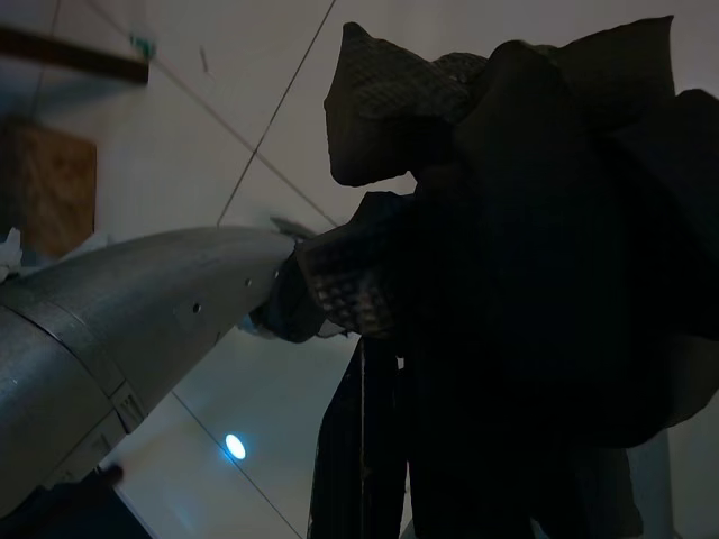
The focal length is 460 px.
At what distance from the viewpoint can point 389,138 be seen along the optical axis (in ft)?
0.215

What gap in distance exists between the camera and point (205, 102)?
786 millimetres

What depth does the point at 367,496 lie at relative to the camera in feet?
0.216

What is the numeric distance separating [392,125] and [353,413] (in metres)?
0.044

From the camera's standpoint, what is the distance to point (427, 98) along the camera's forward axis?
6.5cm

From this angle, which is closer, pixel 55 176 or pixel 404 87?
pixel 404 87

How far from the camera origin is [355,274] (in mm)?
71

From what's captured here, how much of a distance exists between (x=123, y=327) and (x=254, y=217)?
0.575m

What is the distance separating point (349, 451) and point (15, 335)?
175 millimetres

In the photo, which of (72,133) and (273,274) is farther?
(72,133)

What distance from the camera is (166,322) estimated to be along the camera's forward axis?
234 millimetres

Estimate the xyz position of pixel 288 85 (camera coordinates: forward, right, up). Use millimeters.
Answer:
(718, -113, 280)

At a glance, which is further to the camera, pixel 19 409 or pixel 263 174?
pixel 263 174

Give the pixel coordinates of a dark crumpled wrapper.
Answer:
[517,202]

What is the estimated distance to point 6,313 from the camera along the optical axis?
18.6 centimetres

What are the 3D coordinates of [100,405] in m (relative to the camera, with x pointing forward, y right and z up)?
(0.198, -0.114, -0.063)

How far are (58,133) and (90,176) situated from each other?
101 millimetres

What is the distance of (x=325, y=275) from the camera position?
0.238 feet
